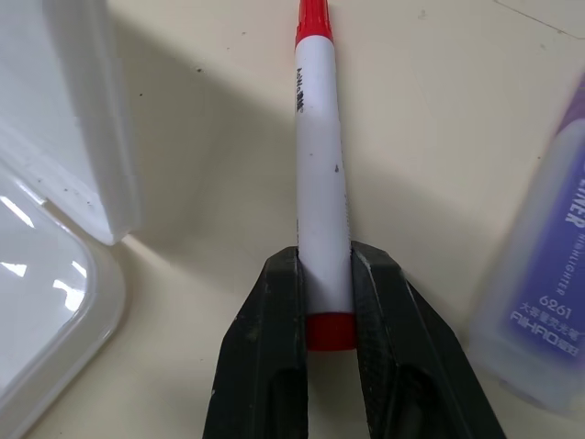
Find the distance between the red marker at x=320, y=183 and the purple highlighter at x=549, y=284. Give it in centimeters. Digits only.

6.2

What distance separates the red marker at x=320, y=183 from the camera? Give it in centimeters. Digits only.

9.6

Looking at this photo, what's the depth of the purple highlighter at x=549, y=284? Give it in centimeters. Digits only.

8.9

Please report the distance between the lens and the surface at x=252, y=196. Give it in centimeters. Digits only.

11.3

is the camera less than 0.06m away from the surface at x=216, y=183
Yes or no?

No.

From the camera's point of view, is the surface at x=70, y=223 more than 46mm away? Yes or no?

Yes.

